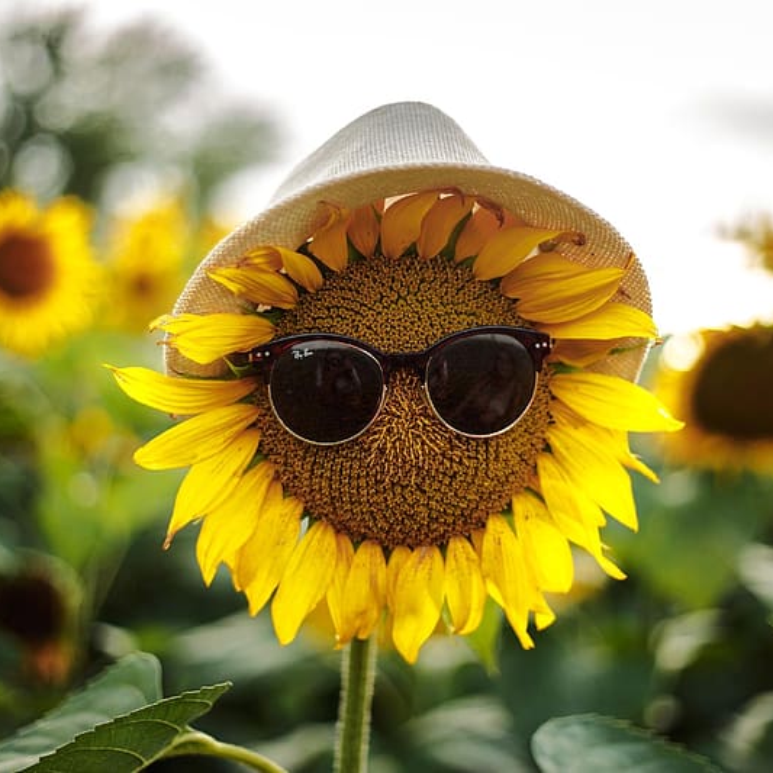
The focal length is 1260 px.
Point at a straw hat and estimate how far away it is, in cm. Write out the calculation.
Location: (399, 171)
Edges: (203, 258), (608, 224)
Size in the image = sqrt((608 - 203)**2 + (258 - 224)**2) = 406 px
Physical size ~ 19.4 cm
Distance = focal length * physical size / size in the image = 1260 * 19.4 / 406 = 60.2 cm
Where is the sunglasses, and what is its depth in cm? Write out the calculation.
Location: (363, 371)
Edges: (244, 363), (540, 371)
Size in the image = sqrt((540 - 244)**2 + (371 - 363)**2) = 296 px
Physical size ~ 14.3 cm
Distance = focal length * physical size / size in the image = 1260 * 14.3 / 296 = 60.9 cm
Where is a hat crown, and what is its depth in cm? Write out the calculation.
Location: (385, 147)
Edges: (273, 195), (460, 129)
Size in the image = sqrt((460 - 273)**2 + (195 - 129)**2) = 198 px
Physical size ~ 9.5 cm
Distance = focal length * physical size / size in the image = 1260 * 9.5 / 198 = 60.5 cm
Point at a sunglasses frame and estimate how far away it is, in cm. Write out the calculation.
Location: (401, 363)
Edges: (241, 366), (543, 363)
Size in the image = sqrt((543 - 241)**2 + (366 - 363)**2) = 302 px
Physical size ~ 14.7 cm
Distance = focal length * physical size / size in the image = 1260 * 14.7 / 302 = 61.3 cm
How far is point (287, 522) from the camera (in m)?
0.630
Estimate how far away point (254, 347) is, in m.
0.617
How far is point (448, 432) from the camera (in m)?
0.620
